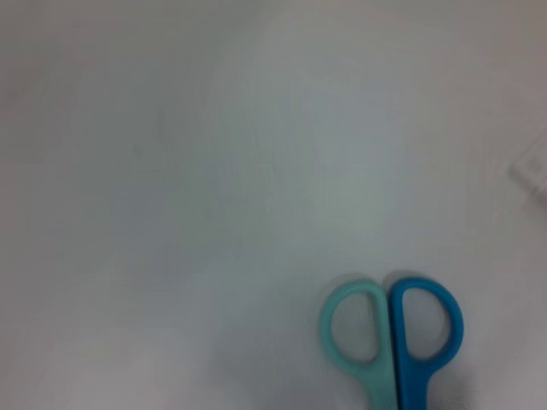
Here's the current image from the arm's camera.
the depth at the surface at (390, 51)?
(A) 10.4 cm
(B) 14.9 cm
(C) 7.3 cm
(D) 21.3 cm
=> D
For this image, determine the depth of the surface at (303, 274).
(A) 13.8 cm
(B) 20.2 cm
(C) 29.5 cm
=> B
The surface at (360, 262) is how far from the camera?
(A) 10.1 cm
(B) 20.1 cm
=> B
